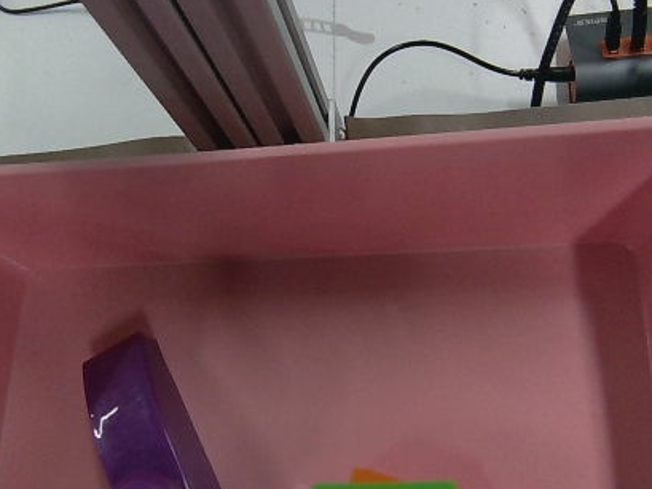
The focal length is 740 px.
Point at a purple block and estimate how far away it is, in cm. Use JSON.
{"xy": [150, 443], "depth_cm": 30.3}
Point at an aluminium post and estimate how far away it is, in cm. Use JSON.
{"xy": [171, 11], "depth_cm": 24.9}
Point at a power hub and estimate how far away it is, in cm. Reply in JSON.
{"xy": [640, 48], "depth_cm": 44.5}
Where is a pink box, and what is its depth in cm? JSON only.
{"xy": [289, 215], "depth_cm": 31.7}
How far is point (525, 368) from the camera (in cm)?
32.1
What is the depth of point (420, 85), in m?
0.502
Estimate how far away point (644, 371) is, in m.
0.311
